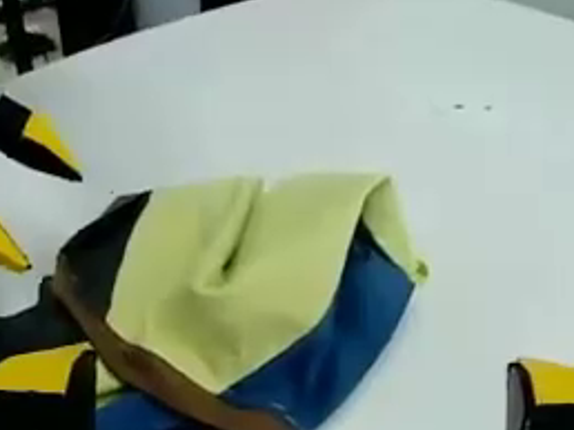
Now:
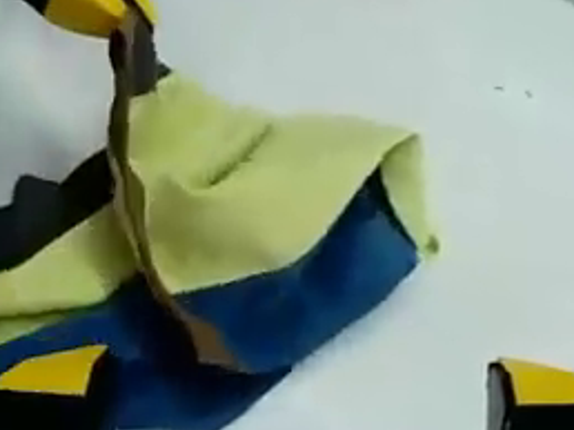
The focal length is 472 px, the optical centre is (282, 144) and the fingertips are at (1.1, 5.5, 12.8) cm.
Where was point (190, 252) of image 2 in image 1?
[219, 352]
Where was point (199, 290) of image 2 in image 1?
[239, 382]
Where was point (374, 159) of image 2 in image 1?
[358, 207]
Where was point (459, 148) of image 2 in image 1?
[428, 175]
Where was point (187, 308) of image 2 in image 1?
[232, 403]
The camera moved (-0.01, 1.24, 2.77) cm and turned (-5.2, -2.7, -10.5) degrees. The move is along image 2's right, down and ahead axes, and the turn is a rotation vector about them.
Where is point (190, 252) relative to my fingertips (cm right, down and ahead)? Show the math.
In image 1: (219, 352)
Lens distortion: too large to triangulate
Depth ≈ 18.9 cm
Right of the camera ≈ -3.8 cm
Down from the camera ≈ 4.5 cm
Offset = (right, down, depth) − fingertips = (-3.8, 4.5, 18.9) − (1.1, 5.5, 12.8) = (-4.9, -1.0, 6.1) cm
If I closed now, would that point be between the fingertips? no
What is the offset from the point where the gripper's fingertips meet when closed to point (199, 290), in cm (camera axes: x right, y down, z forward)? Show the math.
In image 1: (239, 382)
Lens distortion: too large to triangulate
Depth ≈ 18.4 cm
Right of the camera ≈ -3.4 cm
Down from the camera ≈ 6.0 cm
Offset = (right, down, depth) − fingertips = (-3.4, 6.0, 18.4) − (1.1, 5.5, 12.8) = (-4.5, 0.5, 5.6) cm
If I closed now, would that point be between the fingertips? no
